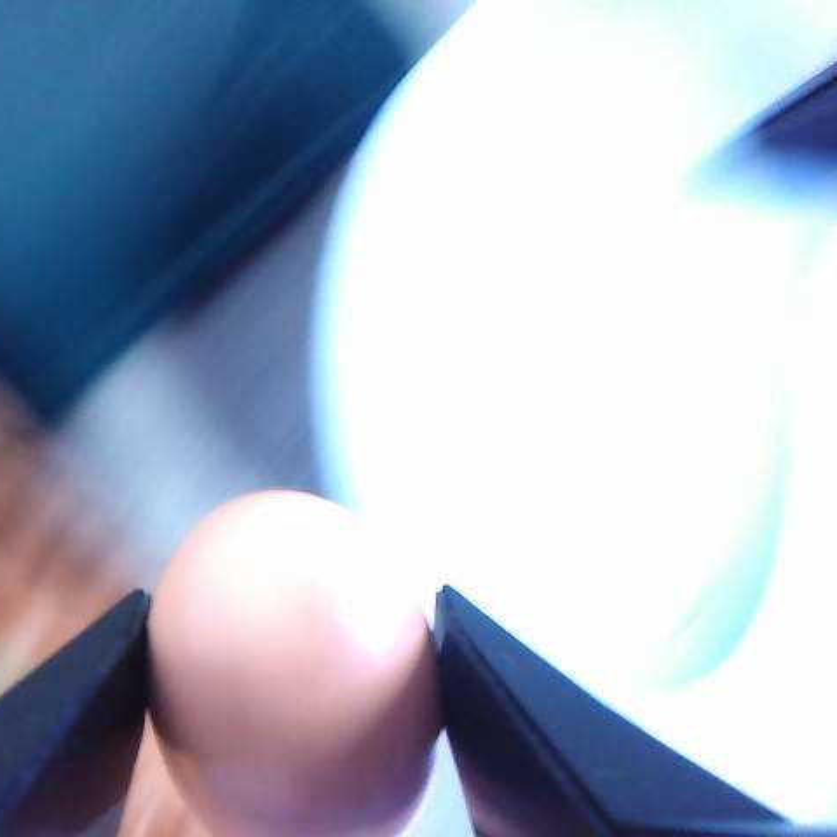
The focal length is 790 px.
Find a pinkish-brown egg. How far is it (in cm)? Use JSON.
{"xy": [295, 710], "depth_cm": 9.8}
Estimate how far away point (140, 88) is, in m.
0.286
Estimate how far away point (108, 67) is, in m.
0.284
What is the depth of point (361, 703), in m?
0.100
